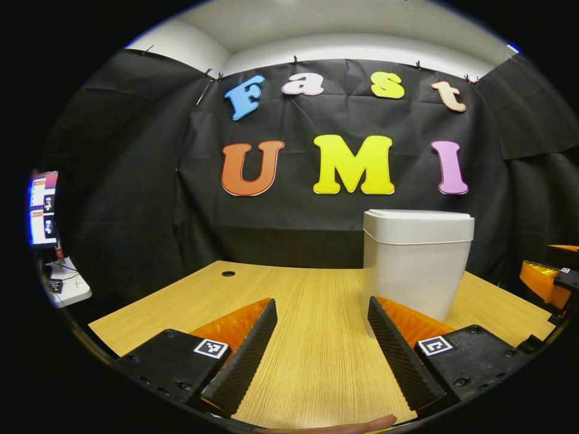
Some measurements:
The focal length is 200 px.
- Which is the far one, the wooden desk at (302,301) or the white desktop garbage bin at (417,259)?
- the wooden desk
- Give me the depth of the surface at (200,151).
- 77 cm
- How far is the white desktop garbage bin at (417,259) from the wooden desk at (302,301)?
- 31 cm
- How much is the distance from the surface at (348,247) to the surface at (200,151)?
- 79 cm
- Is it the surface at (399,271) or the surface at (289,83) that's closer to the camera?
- the surface at (399,271)
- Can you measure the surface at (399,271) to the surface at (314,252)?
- 48 cm
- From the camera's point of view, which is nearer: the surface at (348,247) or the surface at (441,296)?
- the surface at (441,296)
